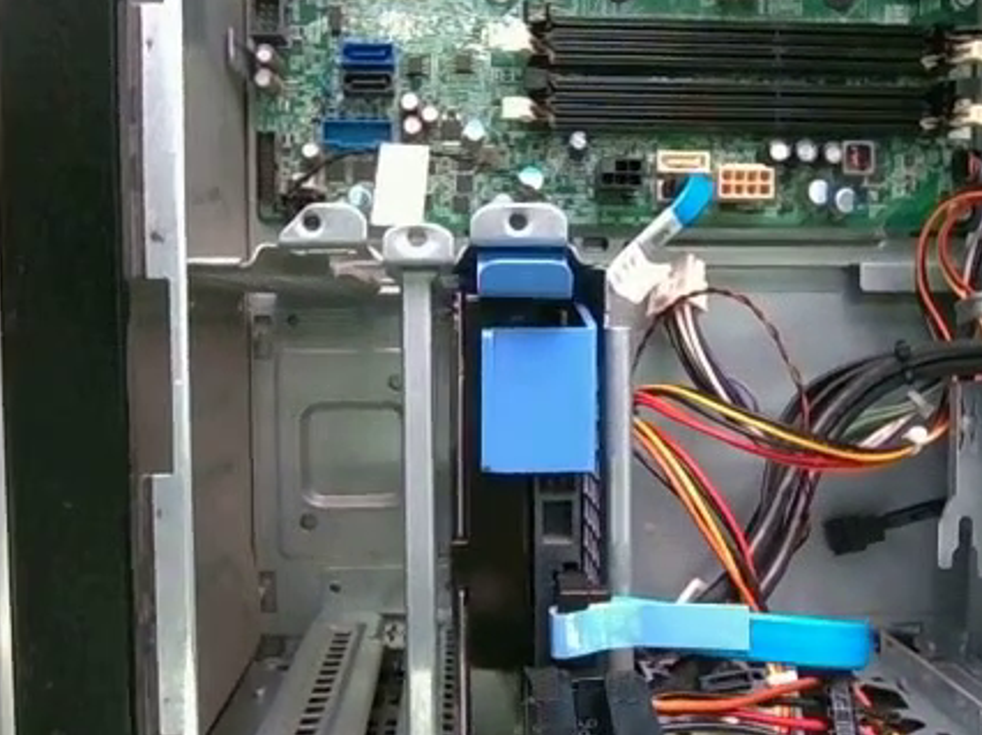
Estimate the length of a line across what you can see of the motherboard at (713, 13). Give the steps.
Physical size ≈ 24.4 cm
Edges: (250, 13), (976, 13)
Apparent size = 976 - 250 = 726 px
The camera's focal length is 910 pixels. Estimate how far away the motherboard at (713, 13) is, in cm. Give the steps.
Depth = focal length × physical size / apparent size = 910 × 24.4 / 726 = 30.6 cm
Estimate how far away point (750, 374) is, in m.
0.323
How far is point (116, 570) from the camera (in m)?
0.143
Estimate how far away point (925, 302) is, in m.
0.306
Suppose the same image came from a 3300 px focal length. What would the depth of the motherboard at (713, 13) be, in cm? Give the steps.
Depth = focal length × physical size / apparent size = 3300 × 24.4 / 726 = 110.9 cm
